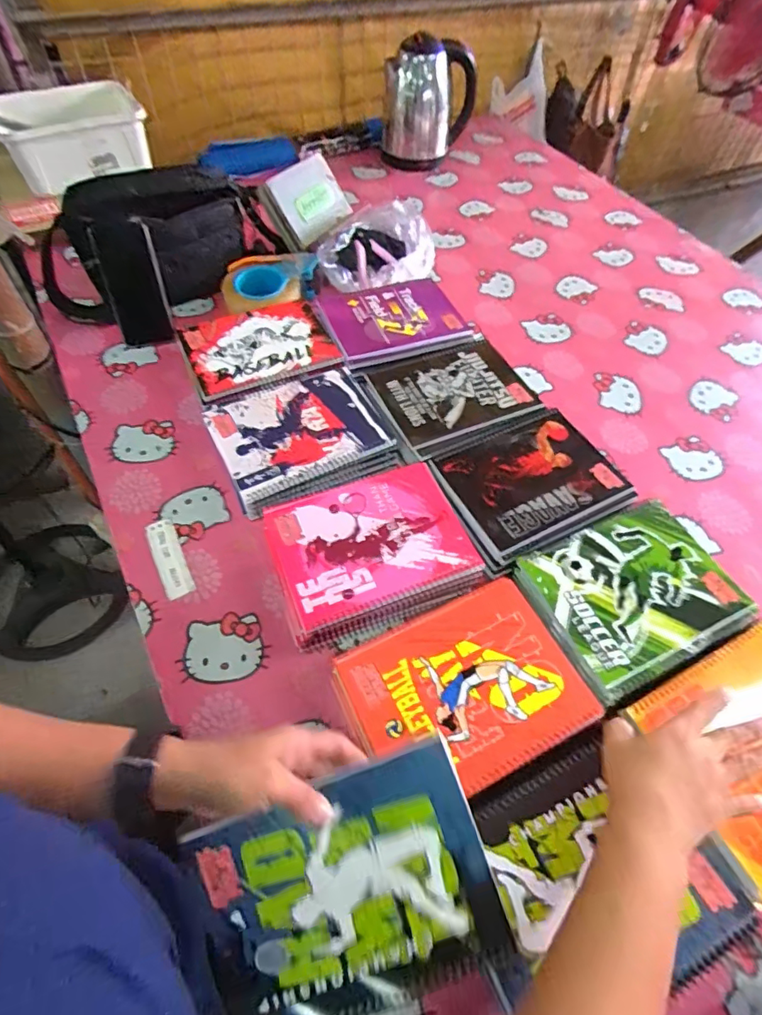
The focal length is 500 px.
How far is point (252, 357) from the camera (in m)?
0.703
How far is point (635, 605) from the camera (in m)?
0.519
